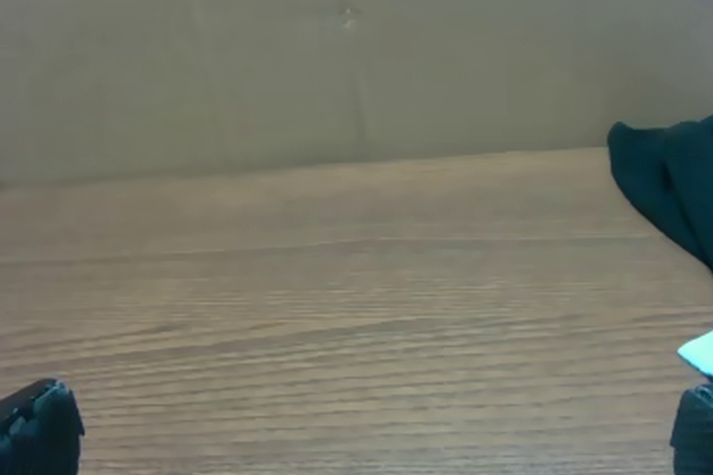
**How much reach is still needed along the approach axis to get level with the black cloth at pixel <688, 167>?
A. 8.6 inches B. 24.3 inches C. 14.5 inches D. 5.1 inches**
C

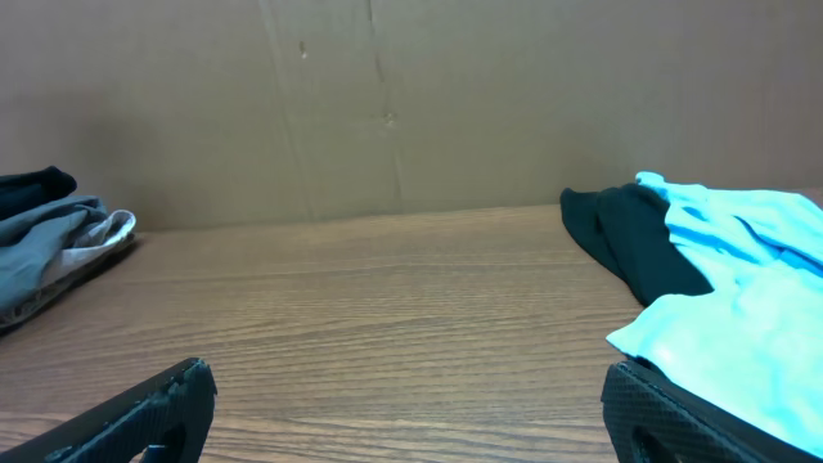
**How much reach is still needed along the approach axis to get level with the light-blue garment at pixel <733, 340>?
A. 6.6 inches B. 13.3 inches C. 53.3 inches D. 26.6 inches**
A

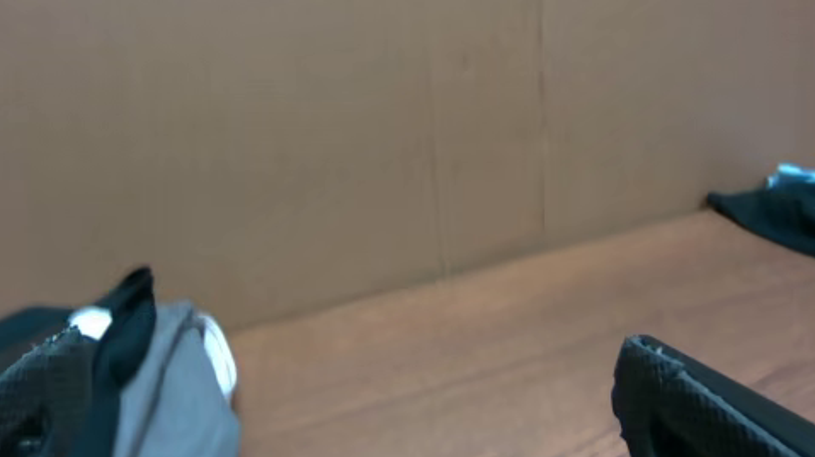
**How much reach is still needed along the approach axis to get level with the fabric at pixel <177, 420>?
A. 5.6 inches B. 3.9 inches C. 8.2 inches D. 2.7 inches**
C

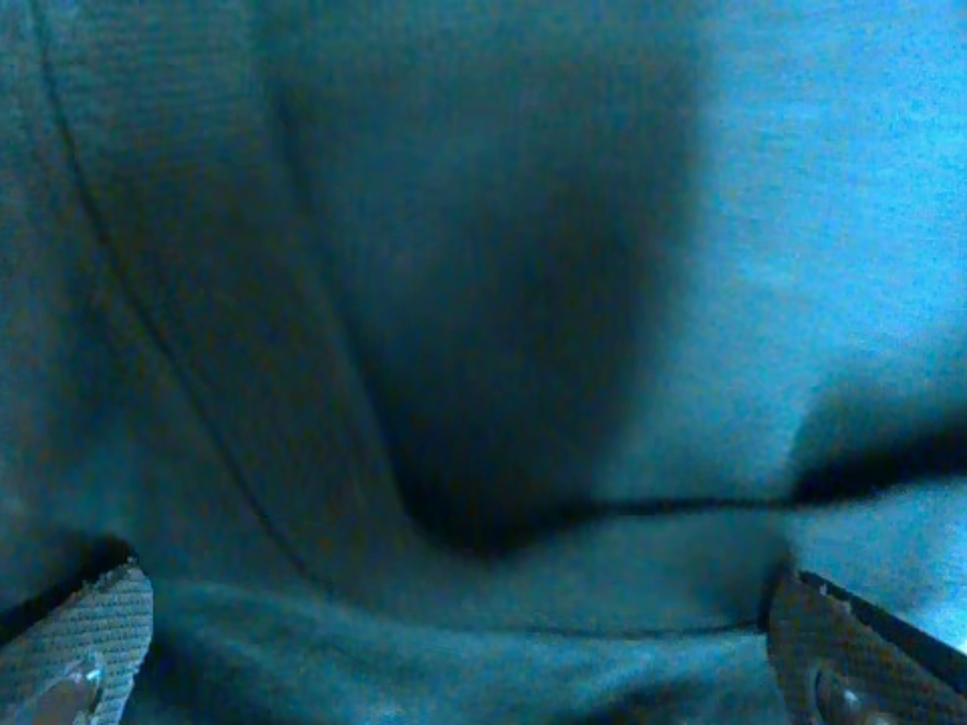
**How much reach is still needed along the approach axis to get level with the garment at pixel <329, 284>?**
0.5 inches

